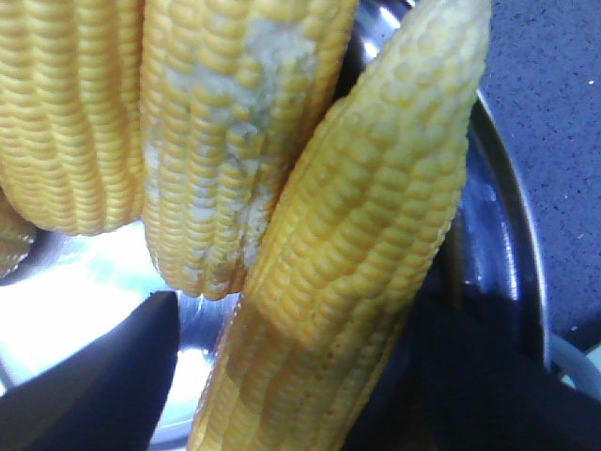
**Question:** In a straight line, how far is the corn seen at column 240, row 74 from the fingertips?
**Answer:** My estimate: 64 mm.

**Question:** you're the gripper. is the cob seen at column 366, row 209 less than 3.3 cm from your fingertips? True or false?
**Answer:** false

